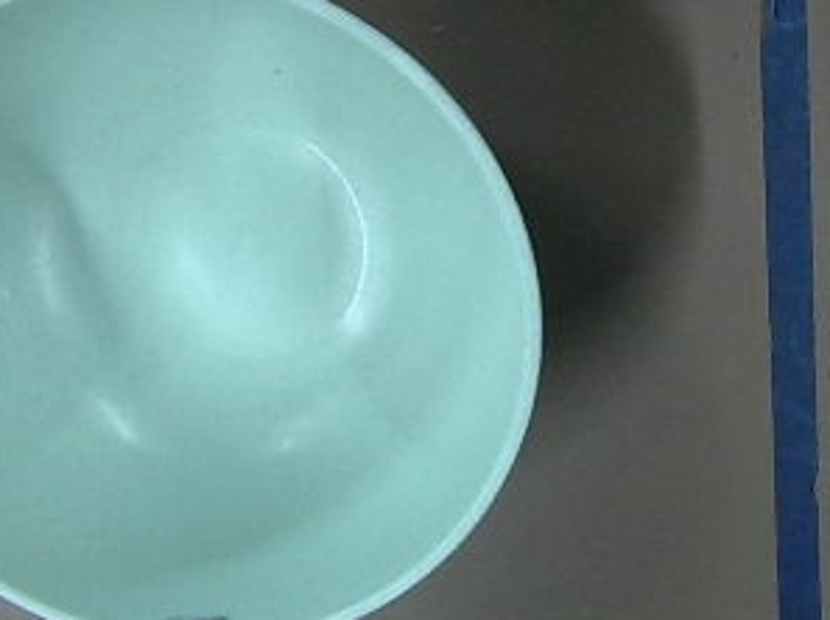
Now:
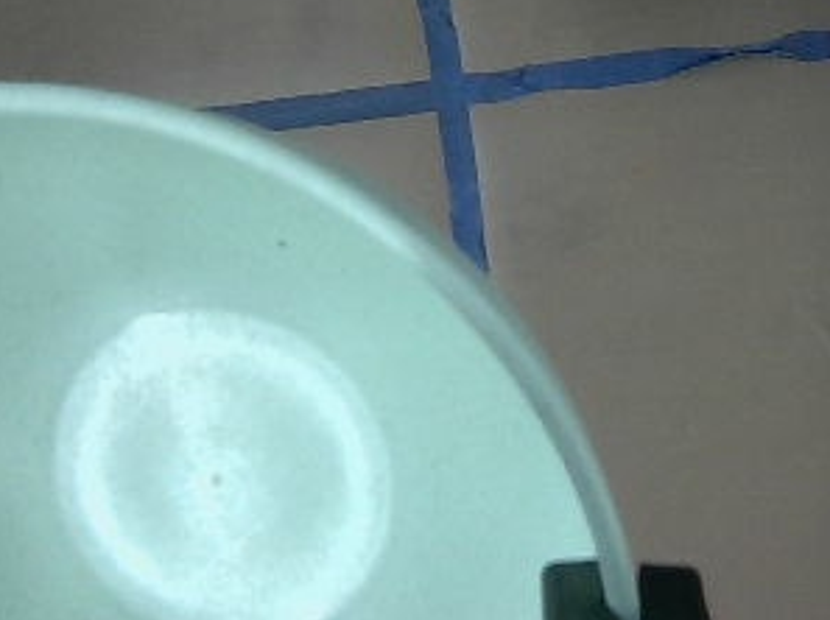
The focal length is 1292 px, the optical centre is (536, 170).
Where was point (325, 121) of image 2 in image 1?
out of view
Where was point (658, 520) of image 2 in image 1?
hidden
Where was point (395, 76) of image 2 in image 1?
out of view
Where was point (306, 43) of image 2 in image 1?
out of view
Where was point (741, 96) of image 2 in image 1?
out of view
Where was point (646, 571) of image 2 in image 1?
on the gripper
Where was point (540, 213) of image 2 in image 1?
out of view
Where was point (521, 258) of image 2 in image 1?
out of view
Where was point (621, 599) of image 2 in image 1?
on the gripper
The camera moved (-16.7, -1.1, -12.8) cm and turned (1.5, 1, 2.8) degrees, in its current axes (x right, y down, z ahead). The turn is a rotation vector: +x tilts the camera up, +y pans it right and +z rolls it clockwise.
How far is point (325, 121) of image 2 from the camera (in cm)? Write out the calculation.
In image 1: out of view, so can't triangulate
Estimated depth ≈ 40.3 cm
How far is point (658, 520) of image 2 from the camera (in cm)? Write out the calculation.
In image 1: hidden, so can't triangulate
Estimated depth ≈ 43.2 cm
